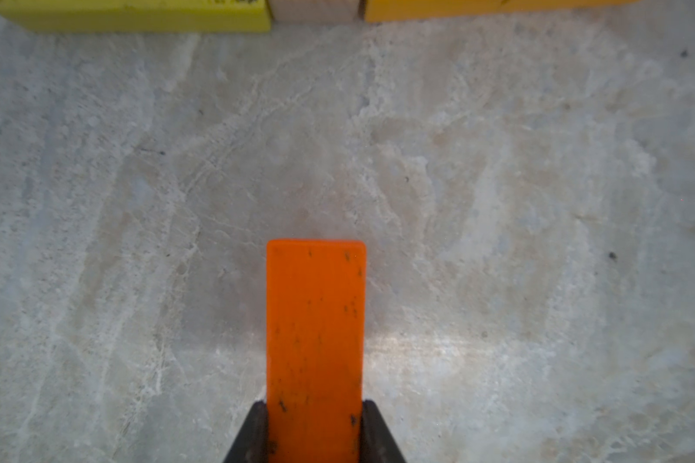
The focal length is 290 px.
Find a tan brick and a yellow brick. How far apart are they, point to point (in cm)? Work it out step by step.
Tan brick: at (313, 1), depth ≈ 9.0 cm
Yellow brick: at (130, 5), depth ≈ 9.2 cm
Offset across the image ≈ 5.8 cm
Depth offset = 9.2 - 9.0 = 0.2 cm
Total distance = √(offset across the image² + depth offset²) = √(5.8² + 0.2²) = 5.8 cm
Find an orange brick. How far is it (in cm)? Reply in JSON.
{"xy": [315, 325], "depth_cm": 8.3}
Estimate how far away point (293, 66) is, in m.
0.10
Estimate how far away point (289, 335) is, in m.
0.08
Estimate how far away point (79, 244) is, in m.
0.12
